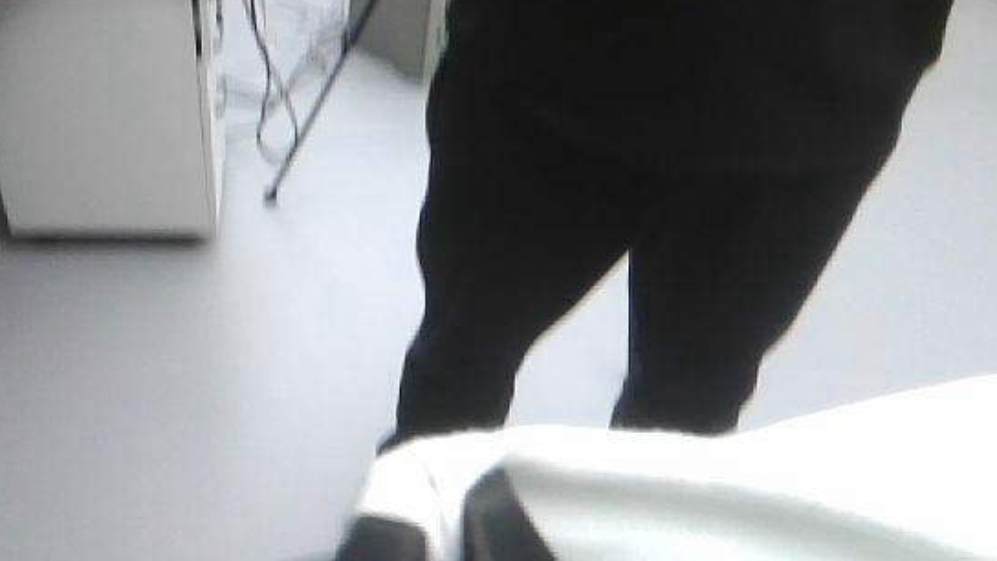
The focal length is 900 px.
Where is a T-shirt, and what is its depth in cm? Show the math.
Position in the image: (704, 37)
Opposite edges: (449, 36), (941, 36)
Apparent size = 941 - 449 = 492 px
Real size: about 36.8 cm
Depth = focal length * real size / apparent size = 900 * 36.8 / 492 = 67.3 cm
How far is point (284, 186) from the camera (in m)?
1.990
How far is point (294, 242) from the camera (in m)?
1.847
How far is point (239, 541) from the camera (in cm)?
130.5
